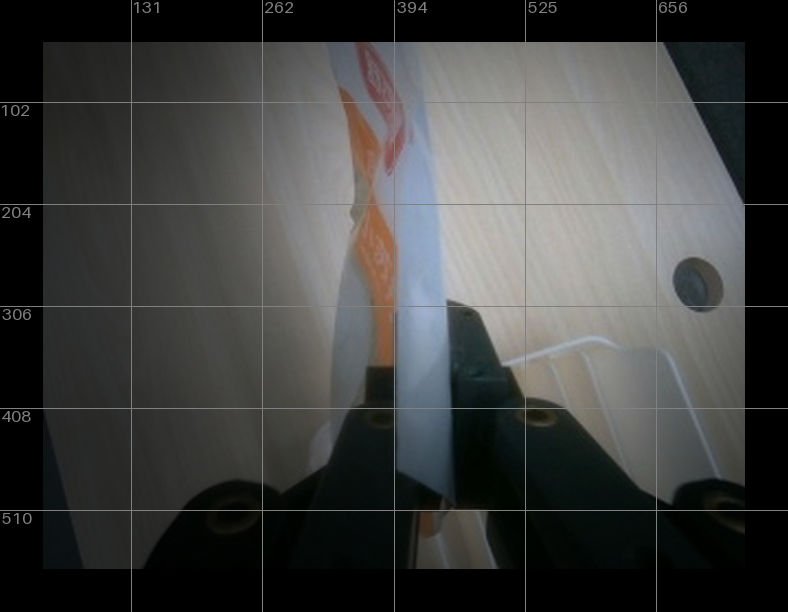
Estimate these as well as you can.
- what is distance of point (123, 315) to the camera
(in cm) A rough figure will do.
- 34 cm
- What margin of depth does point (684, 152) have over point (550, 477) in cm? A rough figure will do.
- 38 cm
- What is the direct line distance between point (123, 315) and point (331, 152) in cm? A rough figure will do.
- 20 cm
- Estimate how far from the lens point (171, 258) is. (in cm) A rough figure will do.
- 35 cm
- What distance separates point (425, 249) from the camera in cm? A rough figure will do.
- 8 cm
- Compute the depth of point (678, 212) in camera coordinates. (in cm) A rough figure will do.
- 42 cm
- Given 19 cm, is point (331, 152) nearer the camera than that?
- nope
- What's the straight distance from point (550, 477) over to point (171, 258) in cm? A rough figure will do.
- 35 cm
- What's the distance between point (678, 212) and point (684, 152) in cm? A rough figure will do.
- 6 cm
